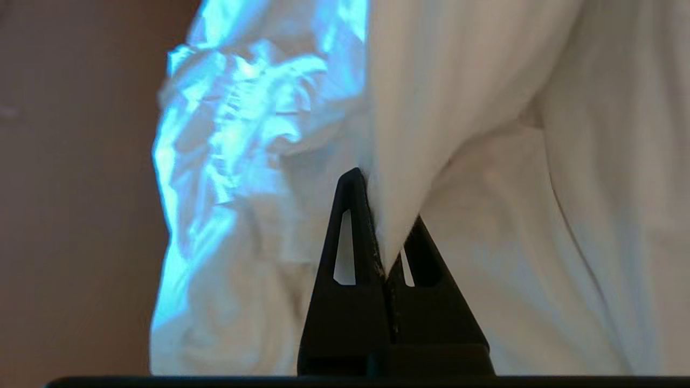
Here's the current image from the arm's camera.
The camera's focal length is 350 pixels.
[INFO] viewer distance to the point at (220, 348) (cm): 31.5
